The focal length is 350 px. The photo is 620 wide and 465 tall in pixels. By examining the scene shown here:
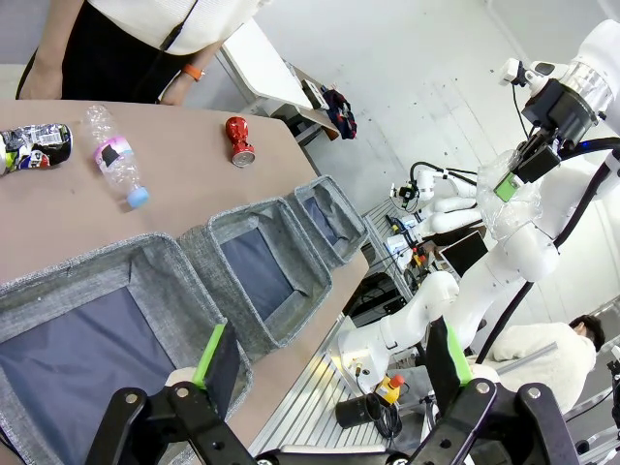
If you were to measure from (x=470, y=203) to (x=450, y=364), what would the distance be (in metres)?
2.21

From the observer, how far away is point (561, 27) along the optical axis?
2046 millimetres

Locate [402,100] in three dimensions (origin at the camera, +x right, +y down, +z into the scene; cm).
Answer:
(91.2, -140.8, 335.2)

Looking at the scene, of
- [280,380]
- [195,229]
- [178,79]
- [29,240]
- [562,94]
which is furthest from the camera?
[178,79]

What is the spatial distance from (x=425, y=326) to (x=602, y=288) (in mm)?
3477

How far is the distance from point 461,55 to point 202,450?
3.84 metres

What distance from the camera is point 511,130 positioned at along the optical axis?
3.06 meters

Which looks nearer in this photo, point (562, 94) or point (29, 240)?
point (29, 240)

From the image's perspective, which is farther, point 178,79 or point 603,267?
point 603,267

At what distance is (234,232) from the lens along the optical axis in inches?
25.43

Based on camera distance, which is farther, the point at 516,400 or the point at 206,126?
the point at 206,126

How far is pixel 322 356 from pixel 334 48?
3.13 meters

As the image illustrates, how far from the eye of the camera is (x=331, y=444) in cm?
79.1

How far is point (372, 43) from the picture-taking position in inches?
128.00

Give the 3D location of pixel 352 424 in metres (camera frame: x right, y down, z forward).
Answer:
(0.105, 0.508, 0.861)

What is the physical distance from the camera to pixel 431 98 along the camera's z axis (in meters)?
3.25

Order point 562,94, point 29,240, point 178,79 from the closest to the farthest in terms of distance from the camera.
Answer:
point 29,240, point 562,94, point 178,79

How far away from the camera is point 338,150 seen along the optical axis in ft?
12.03

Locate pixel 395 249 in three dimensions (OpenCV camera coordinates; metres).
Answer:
(0.476, 0.069, 2.006)

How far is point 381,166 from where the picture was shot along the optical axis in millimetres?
3557

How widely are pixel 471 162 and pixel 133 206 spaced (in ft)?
11.30

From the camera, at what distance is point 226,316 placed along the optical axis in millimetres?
491

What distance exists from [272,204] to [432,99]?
3144mm
